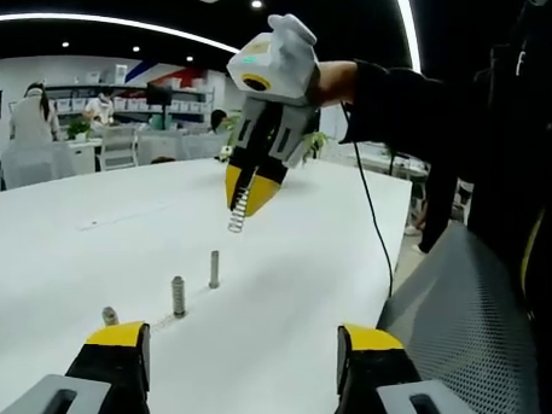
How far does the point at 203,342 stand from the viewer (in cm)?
25.3

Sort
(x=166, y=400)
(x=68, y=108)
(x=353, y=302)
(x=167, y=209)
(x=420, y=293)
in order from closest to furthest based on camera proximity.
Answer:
(x=166, y=400) → (x=420, y=293) → (x=353, y=302) → (x=167, y=209) → (x=68, y=108)

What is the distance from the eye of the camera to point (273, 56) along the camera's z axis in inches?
7.46

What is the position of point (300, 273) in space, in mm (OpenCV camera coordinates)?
(43, 114, 429)

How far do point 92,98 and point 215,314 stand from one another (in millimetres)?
5646

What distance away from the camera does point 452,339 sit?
16.7cm

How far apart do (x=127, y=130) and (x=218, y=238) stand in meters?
2.973

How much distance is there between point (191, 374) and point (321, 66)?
358 millimetres

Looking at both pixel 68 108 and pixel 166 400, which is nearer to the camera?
pixel 166 400

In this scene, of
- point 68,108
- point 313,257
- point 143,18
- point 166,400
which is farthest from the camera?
point 68,108

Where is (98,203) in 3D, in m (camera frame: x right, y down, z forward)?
(-0.508, -0.012, 0.609)

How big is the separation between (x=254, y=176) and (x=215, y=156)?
154.4 centimetres

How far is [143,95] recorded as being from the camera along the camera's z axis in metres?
4.750

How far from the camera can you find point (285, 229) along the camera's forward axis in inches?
23.94

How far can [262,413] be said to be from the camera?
0.582 feet

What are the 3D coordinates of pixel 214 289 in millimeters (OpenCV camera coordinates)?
(-89, 121, 355)

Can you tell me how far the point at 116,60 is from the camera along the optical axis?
4224mm

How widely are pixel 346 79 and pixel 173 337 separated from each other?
36.0 centimetres

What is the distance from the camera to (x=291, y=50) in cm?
18.7

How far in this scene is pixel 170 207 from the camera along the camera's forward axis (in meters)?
0.659

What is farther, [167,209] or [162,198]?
[162,198]

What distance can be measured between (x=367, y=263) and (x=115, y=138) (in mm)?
3127

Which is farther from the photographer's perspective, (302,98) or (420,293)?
(420,293)
